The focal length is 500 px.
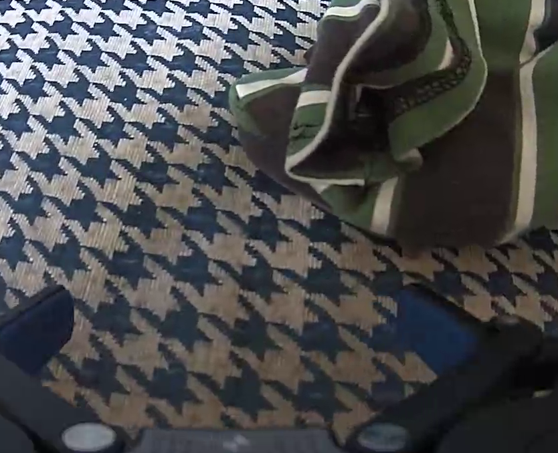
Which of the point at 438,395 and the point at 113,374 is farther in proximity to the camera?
the point at 113,374

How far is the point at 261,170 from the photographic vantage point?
0.22 m

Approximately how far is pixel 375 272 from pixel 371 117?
0.07m

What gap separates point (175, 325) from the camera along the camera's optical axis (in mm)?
177

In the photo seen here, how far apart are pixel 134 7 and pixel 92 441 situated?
273 mm

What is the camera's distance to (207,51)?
253 mm

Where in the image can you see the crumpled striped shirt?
[512,86]

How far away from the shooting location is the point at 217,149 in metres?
0.22

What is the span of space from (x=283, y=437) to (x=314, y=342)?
0.379 ft

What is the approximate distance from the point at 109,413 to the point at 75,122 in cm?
13.8

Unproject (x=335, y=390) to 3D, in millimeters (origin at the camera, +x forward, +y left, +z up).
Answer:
(170, -21, -58)

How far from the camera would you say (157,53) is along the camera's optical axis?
250mm

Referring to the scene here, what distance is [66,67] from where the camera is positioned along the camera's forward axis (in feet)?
0.79

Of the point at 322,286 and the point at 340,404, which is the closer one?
the point at 340,404

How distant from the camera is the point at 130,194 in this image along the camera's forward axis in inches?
8.03

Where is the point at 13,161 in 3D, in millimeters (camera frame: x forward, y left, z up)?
(207, 123, 28)

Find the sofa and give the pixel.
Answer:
(23, 61)

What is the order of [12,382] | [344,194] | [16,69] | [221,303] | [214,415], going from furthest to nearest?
1. [16,69]
2. [344,194]
3. [221,303]
4. [214,415]
5. [12,382]

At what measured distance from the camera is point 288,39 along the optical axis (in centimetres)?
26.3
